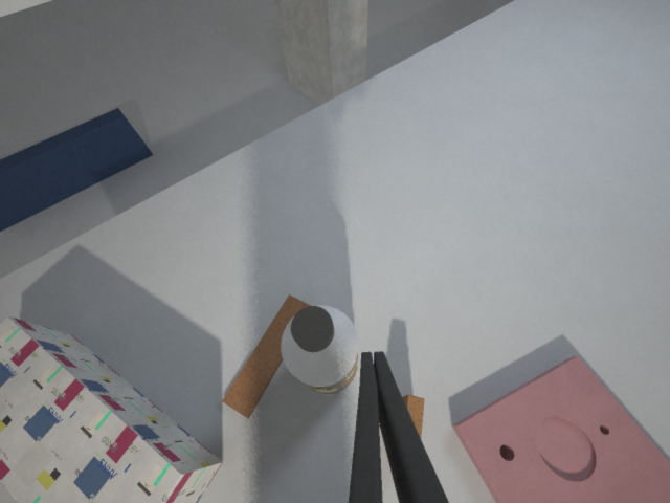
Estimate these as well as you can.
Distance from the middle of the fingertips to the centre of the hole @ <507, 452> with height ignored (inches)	5.5
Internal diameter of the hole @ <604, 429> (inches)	0.3
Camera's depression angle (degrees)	60
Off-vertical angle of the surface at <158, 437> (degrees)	0
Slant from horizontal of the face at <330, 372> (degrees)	58
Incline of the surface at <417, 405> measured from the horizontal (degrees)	1
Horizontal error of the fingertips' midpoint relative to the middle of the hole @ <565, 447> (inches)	7.5
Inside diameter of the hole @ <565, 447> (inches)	2.0
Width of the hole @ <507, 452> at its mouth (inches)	0.5
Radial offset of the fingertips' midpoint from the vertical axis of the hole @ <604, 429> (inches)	9.0
